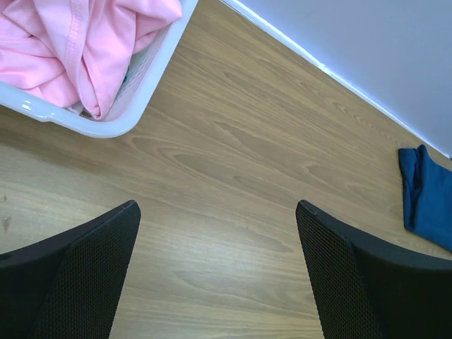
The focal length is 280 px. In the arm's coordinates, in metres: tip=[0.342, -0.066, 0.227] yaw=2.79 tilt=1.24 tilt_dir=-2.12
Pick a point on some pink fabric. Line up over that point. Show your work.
Pink fabric: at (66, 49)
Where the gripper would land: (132, 236)
Gap right in the image ≈ -0.095 m
Gap up in the image ≈ 0.156 m
Image right, in the arm's axes = (cos(yaw), sin(yaw)) = (cos(2.79), sin(2.79)) = (-0.939, 0.344)
Image up, in the arm's axes = (-sin(yaw), cos(yaw)) = (-0.344, -0.939)
Move = gap right × image right + gap up × image up = -0.095 × (-0.939, 0.344) + 0.156 × (-0.344, -0.939) = (0.036, -0.179) m
Goal = tip + move = (0.342, -0.066) + (0.036, -0.179) = (0.378, -0.245) m
Distance to move = √(0.036² + (-0.179)²) = 0.183 m
Lined up already (within 0.02 m)? 0.183 ≥ 0.02, so no
